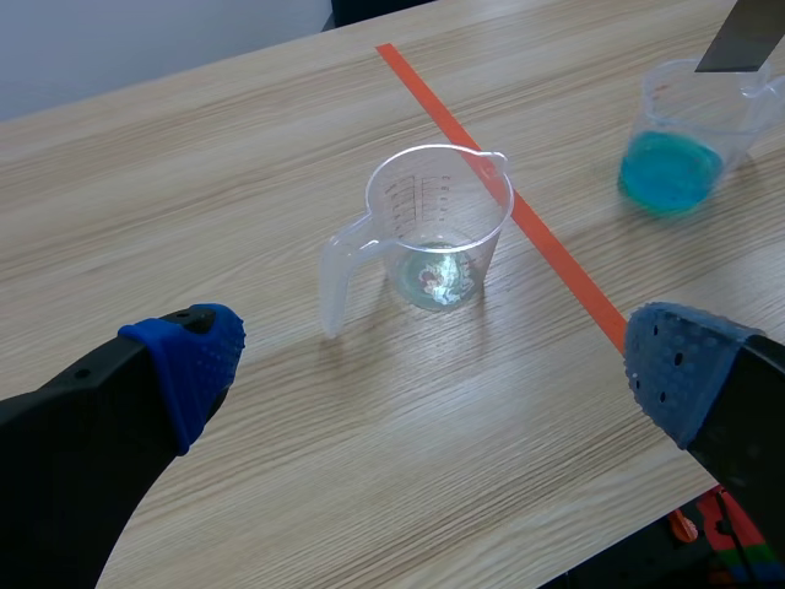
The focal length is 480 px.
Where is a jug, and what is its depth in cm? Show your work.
Location: (437, 199)
Edges: (394, 156), (430, 310)
Apparent span = √((430 − 394)² + (310 − 156)²) = 158 px
Real span ≈ 11.1 cm
Distance from the camera = focal length × real span ÷ apparent span = 480 × 11.1 ÷ 158 = 33.7 cm
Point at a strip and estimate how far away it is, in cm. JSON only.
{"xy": [606, 315], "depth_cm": 35.1}
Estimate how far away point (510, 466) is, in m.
0.298
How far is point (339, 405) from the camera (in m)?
0.324
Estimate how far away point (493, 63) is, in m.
0.529
